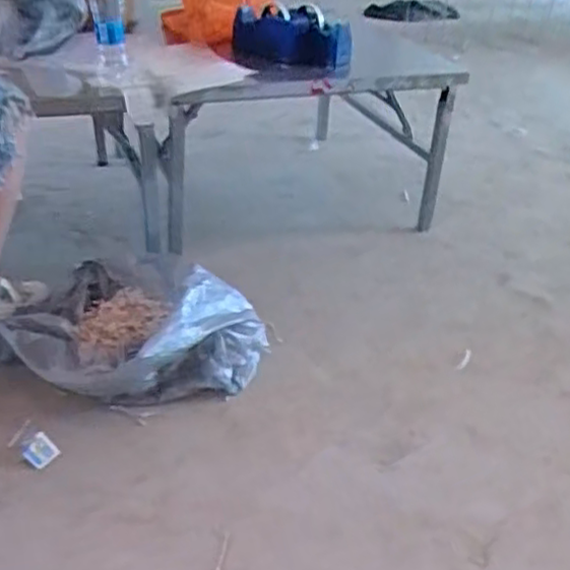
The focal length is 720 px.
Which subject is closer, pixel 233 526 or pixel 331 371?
pixel 233 526

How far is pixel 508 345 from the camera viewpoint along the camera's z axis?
158.1 centimetres

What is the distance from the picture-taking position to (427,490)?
1224 millimetres

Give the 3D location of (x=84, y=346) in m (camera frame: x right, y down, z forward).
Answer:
(-0.391, 0.121, 1.410)

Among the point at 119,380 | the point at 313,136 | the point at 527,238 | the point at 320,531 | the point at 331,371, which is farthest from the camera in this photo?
the point at 313,136

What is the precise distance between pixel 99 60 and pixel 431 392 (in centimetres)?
94.1

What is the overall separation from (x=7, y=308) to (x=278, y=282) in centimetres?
61.2

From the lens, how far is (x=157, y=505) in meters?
1.19

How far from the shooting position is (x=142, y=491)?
1.22 metres

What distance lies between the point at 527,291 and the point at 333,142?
922mm

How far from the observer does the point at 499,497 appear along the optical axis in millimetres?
1221

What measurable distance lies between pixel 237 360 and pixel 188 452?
0.21 m

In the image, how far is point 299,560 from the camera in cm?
110.3

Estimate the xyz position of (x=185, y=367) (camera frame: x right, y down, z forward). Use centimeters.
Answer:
(-18.8, 15.6, 135.5)

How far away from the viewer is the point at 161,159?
165.5 centimetres

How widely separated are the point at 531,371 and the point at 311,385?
18.59 inches

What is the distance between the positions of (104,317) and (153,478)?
0.37 metres

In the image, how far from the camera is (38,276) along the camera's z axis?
64.13 inches

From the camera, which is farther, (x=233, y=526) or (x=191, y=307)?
(x=191, y=307)

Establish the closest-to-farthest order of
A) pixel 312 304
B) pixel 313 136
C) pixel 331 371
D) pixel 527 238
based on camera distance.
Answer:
pixel 331 371 → pixel 312 304 → pixel 527 238 → pixel 313 136

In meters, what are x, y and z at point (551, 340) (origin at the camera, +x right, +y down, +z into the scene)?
(0.594, 0.125, 1.582)

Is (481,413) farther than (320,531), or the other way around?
(481,413)

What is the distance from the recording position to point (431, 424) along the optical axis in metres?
1.36
